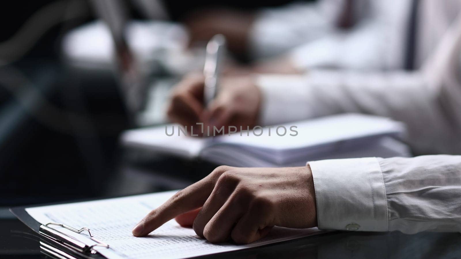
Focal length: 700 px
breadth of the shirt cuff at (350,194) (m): 0.077
